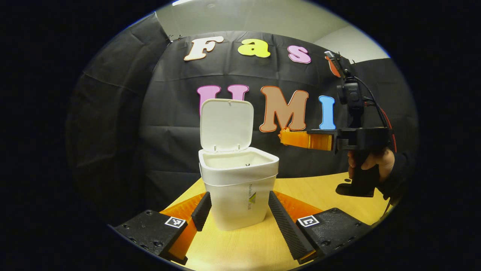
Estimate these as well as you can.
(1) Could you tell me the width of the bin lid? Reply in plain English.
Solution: About 7.3 inches.
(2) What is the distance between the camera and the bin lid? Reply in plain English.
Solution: Approximately 15.2 inches.
